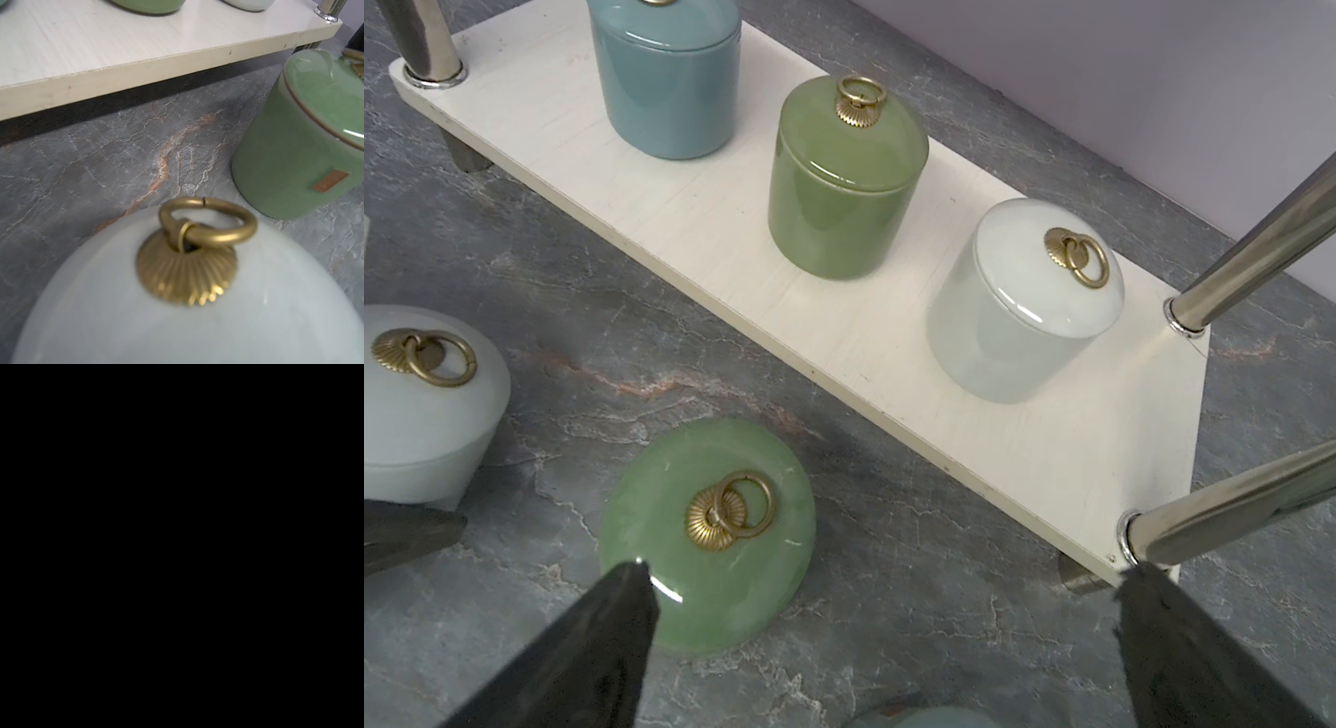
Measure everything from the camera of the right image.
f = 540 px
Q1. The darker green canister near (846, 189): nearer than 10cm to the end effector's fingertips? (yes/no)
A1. No

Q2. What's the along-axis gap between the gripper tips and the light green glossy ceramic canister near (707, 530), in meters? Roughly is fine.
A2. Approx. 0.08m

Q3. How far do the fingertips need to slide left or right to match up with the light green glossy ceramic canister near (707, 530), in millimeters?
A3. Left 64mm

